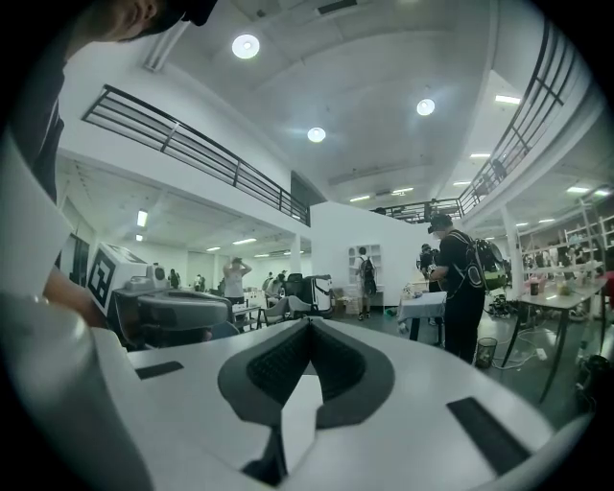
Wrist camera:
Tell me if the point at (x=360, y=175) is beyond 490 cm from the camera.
yes
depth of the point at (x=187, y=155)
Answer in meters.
2.359 m
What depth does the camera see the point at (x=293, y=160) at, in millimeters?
6120 mm
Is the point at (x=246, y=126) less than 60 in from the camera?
no
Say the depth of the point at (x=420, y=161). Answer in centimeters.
600.1 cm
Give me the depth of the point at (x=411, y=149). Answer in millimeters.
5464 mm
